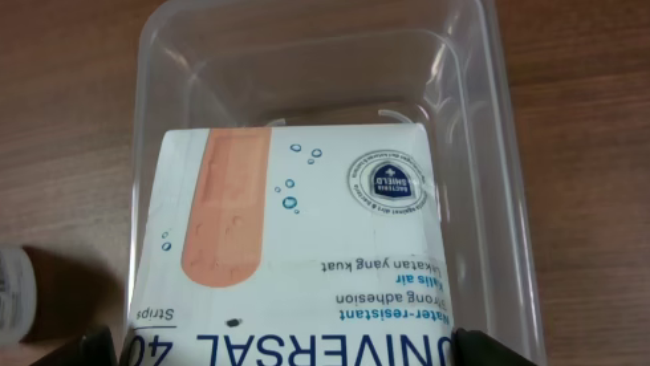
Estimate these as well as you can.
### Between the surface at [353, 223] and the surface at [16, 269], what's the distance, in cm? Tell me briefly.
Around 24.5 cm.

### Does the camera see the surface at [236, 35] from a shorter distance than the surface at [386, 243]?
No.

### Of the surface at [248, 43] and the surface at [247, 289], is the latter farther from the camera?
No.

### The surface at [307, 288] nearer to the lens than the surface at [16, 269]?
Yes.

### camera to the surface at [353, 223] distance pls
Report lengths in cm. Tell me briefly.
9.2 cm.

